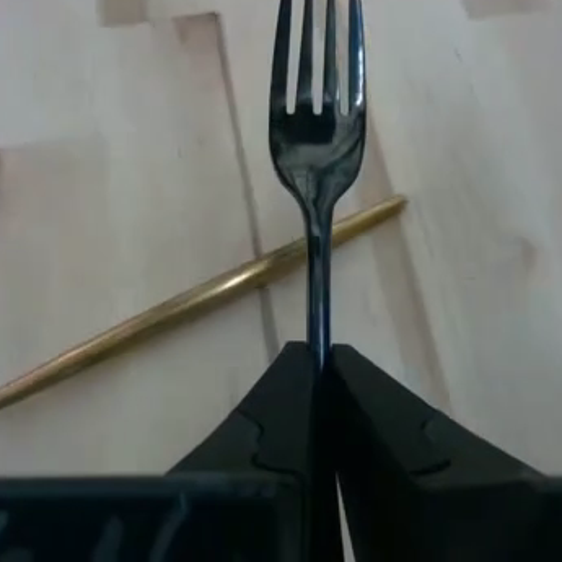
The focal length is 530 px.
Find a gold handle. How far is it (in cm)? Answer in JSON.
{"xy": [207, 295], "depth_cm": 15.3}
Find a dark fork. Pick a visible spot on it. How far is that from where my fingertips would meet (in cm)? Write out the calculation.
Where the fingertips would meet: at (320, 365), depth ≈ 11.0 cm
Dark fork: at (316, 139), depth ≈ 11.4 cm
Forward = object depth - fingertip depth = 11.4 - 11.0 = 0.4 cm
Right of the fingertips ≈ 0.0 cm
Down from the fingertips ≈ -4.8 cm
Total distance = √(forward² + right² + down²) = √(0.4² + 0.0² + (-4.8)²) = 4.8 cm
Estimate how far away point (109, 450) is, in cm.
14.0
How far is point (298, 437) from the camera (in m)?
0.07
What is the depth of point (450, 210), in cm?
16.2
